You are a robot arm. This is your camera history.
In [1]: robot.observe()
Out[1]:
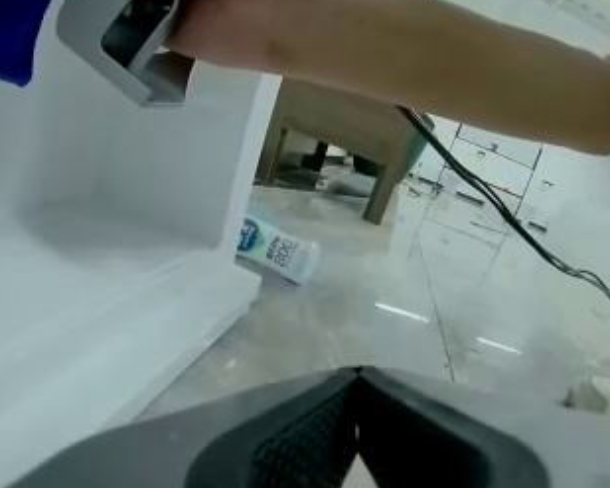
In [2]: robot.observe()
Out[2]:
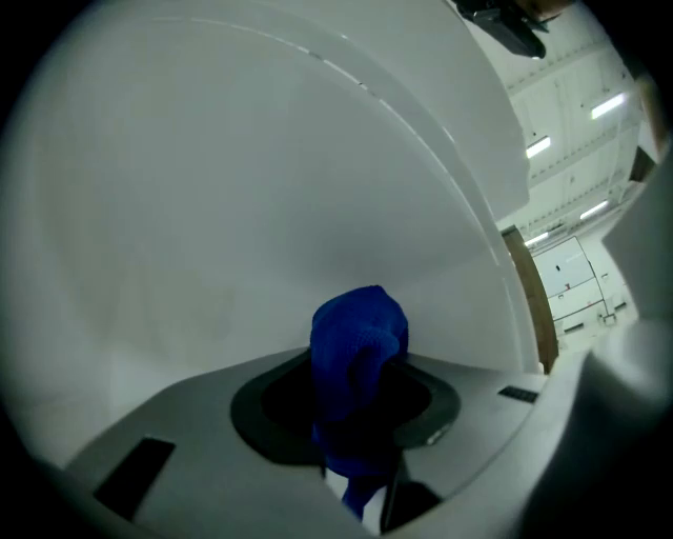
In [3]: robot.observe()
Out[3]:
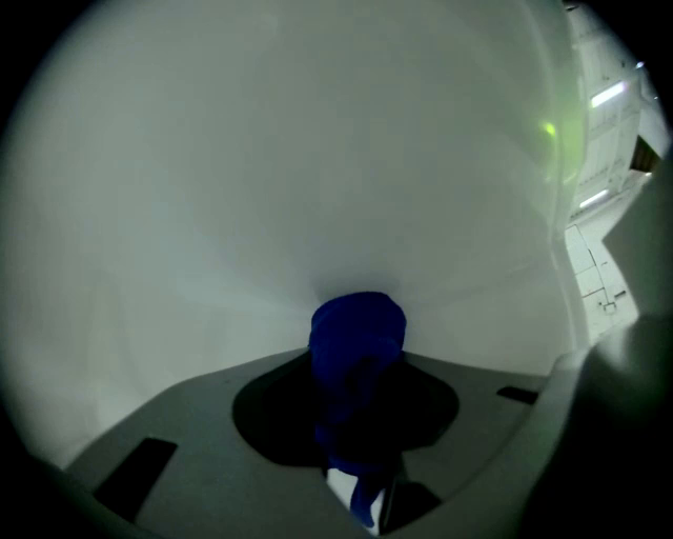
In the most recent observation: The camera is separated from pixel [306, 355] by eight centimetres.
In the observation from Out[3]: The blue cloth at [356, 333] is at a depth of eight centimetres.
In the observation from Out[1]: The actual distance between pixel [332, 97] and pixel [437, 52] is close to ninety-one centimetres.
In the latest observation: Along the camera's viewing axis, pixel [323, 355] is eight centimetres out.
